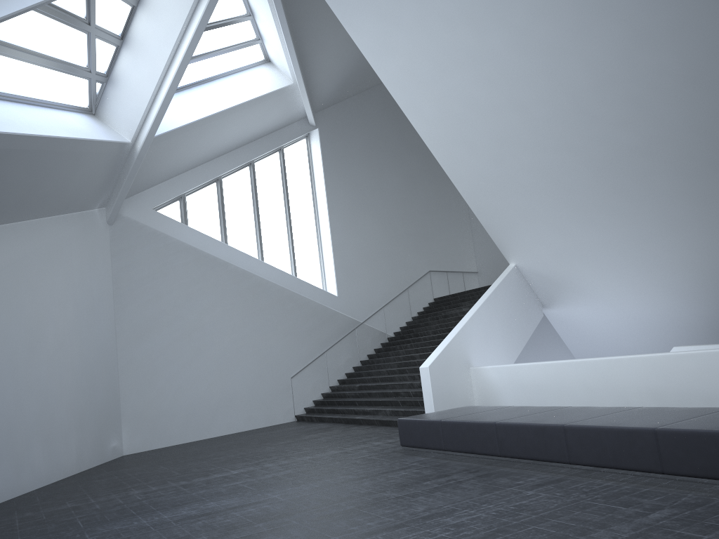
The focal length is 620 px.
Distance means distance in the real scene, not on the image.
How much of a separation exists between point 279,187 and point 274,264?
8.70ft

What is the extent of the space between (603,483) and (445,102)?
8748 mm

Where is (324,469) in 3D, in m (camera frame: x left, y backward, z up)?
(0.53, -9.37, -3.02)

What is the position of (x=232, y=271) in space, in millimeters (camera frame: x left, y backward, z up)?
(3624, -17807, -50)

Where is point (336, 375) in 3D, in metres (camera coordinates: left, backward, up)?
(0.73, -19.94, -3.38)

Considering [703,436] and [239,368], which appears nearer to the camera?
[703,436]

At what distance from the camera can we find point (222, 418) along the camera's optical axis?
1668 cm

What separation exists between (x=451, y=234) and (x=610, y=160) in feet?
47.6

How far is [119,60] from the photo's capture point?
13107 millimetres

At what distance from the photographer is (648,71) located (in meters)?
9.37

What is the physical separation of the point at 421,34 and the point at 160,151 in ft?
23.9

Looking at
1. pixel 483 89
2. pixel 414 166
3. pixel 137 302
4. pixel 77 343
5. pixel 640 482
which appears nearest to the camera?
pixel 640 482

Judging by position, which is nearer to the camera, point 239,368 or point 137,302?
point 137,302

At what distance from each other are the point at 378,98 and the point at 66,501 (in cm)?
1871

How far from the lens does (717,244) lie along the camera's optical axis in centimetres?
1184

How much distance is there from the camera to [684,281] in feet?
44.3

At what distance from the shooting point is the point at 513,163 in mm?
13481

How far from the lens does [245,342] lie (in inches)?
696

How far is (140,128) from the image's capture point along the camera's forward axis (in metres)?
13.9

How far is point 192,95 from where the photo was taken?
16132mm

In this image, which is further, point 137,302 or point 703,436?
point 137,302

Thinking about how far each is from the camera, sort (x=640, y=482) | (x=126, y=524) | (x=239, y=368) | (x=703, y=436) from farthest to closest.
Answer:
(x=239, y=368)
(x=126, y=524)
(x=640, y=482)
(x=703, y=436)

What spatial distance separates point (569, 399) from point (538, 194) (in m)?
4.68
